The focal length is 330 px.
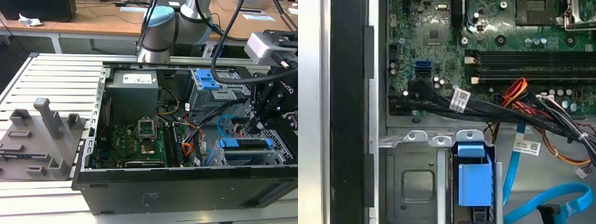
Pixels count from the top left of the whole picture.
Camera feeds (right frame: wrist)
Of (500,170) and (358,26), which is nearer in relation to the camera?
(358,26)

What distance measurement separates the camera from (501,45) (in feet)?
1.133

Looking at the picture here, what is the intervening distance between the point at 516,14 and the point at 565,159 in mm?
162

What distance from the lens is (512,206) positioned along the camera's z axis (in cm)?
36.0

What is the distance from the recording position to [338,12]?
18.9 centimetres

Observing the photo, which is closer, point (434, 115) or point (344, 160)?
point (344, 160)

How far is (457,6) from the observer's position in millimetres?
279

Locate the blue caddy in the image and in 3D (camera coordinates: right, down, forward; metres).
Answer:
(474, 181), at (0.017, 0.044, 0.206)

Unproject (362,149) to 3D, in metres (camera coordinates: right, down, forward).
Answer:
(-0.049, 0.022, 0.188)

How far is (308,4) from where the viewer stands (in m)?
0.365

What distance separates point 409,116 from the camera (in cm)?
35.0

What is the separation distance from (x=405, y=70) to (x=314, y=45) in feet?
0.363

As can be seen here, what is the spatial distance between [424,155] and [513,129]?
0.336ft

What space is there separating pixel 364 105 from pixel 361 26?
46mm

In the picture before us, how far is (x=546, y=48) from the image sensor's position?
1.135ft

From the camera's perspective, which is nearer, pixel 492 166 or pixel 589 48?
pixel 492 166

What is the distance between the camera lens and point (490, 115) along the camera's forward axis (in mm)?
276

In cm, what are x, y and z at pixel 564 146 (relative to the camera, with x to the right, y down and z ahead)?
(12.9, 3.8, 35.5)
